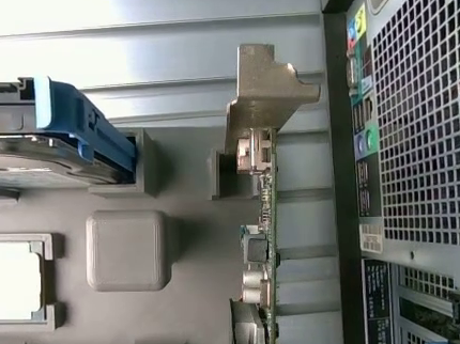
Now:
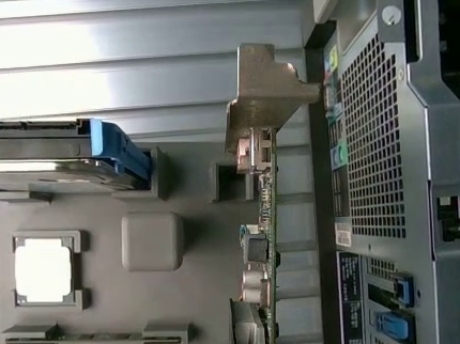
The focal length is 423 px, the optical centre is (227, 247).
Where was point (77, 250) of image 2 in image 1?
[48, 257]
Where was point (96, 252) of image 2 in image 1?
[72, 259]
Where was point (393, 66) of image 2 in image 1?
[459, 10]
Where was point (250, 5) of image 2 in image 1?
out of view
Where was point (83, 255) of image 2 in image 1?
[57, 263]
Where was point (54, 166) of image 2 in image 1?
out of view
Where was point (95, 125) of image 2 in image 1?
[41, 85]
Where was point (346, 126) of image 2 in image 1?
[377, 104]
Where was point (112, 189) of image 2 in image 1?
[88, 183]
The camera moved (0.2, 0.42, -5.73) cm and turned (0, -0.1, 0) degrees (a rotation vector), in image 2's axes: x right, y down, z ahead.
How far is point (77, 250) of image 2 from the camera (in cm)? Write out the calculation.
Same point in image 1: (48, 257)
Lens distortion: small
With the camera's turn undone = (48, 257) rotated by (0, 0.1, 0) degrees = (49, 257)
Disparity in x = 49 - 77 = -28 px
Pixels from centre = 49 - 227 = -178 px
Depth = (focal length × move right - pixels from centre × move ahead) / disparity = (423 × 0.2 - (-178) × (-5.73)) / (-28) = (84.6 - 1019.94) / (-28) = -935.34 / (-28) = 33.4 cm
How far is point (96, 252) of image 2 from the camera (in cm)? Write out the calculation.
Same point in image 1: (72, 259)
Lens distortion: small
With the camera's turn undone = (72, 259) rotated by (0, 0.1, 0) degrees = (73, 259)
Disparity in x = 73 - 96 = -23 px
Pixels from centre = 73 - 227 = -154 px
Depth = (focal length × move right - pixels from centre × move ahead) / disparity = (423 × 0.2 - (-154) × (-5.73)) / (-23) = (84.6 - 882.42) / (-23) = -797.82 / (-23) = 34.7 cm
